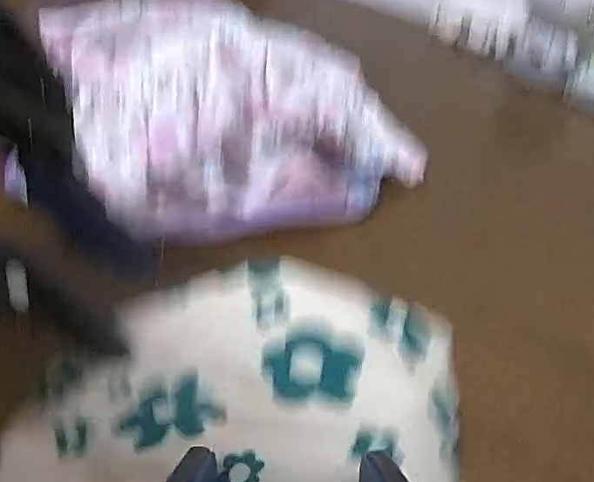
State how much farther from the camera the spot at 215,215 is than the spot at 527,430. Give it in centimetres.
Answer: around 7.5 centimetres
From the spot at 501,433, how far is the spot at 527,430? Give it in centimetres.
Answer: around 1.4 centimetres
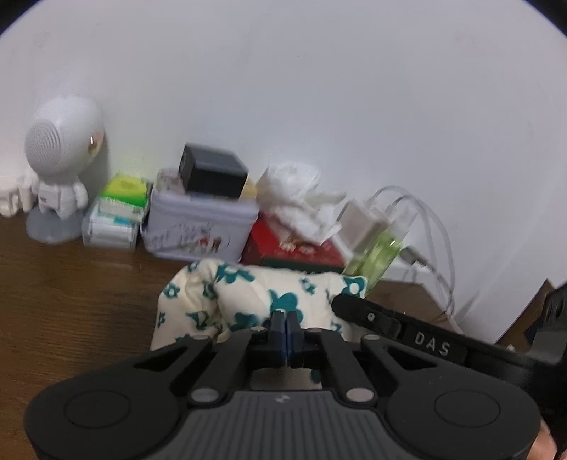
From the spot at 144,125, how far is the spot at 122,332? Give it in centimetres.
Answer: around 20.3 centimetres
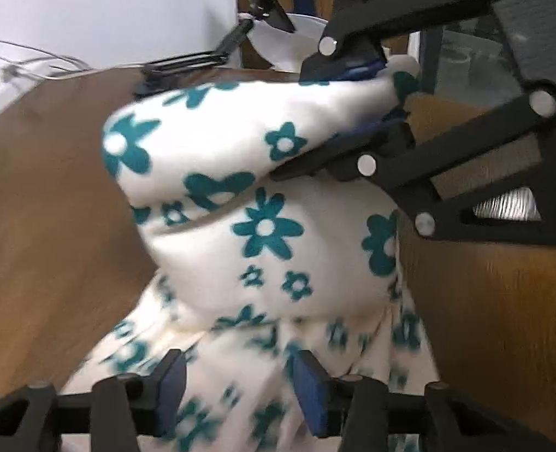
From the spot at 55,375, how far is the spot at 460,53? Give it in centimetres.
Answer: around 226.6 centimetres
